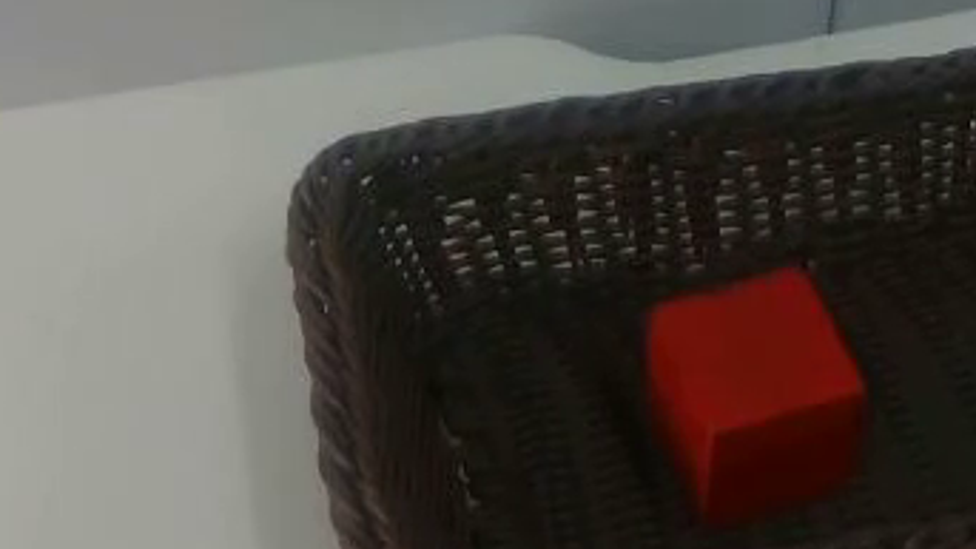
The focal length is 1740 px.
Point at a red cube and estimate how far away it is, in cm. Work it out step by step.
Location: (755, 379)
Opposite edges: (725, 289), (791, 504)
Size in the image = sqrt((791 - 725)^2 + (504 - 289)^2) = 225 px
Real size: about 6.7 cm
Depth = focal length * real size / size in the image = 1740 * 6.7 / 225 = 51.8 cm
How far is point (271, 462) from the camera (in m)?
0.553
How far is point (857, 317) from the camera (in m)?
0.582
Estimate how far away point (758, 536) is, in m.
0.527
